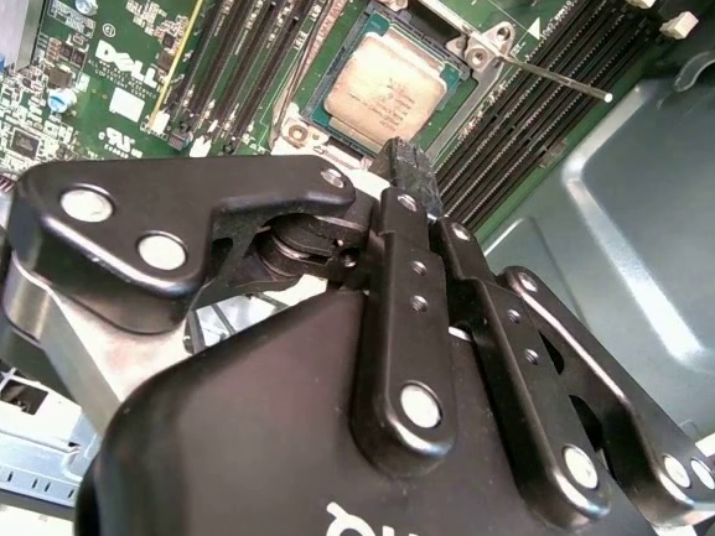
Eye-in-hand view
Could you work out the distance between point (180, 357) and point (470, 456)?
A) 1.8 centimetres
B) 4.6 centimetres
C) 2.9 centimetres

B) 4.6 centimetres

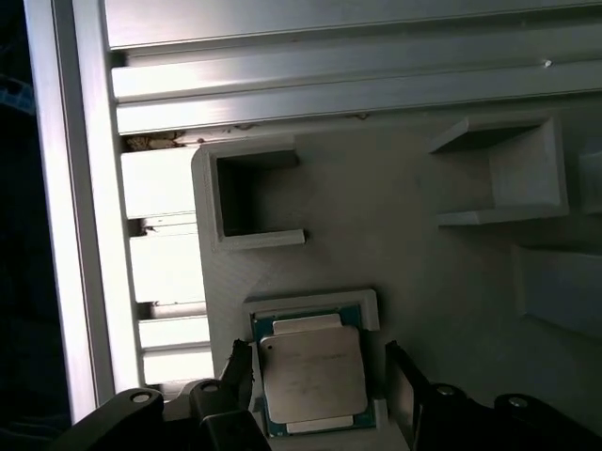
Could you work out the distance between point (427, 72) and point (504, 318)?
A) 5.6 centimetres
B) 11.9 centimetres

B) 11.9 centimetres

